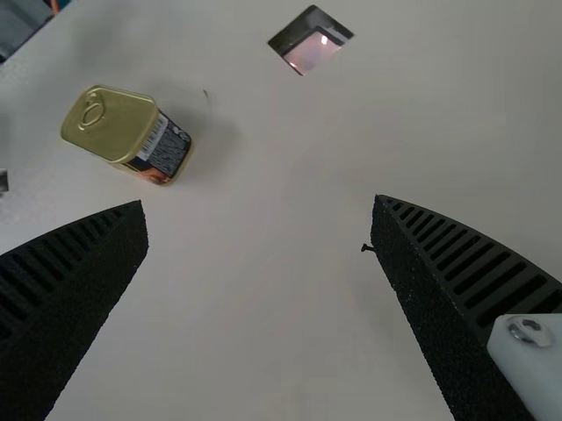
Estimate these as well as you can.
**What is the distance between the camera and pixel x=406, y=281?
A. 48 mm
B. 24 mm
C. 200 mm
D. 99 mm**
D.

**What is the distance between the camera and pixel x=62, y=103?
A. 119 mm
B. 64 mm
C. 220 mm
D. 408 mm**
D.

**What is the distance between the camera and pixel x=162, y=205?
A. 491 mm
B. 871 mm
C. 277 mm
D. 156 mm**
C.

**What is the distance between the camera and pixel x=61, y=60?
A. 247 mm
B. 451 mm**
B.

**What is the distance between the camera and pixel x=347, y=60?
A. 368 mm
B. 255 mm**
B.

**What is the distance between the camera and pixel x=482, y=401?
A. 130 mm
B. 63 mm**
B.

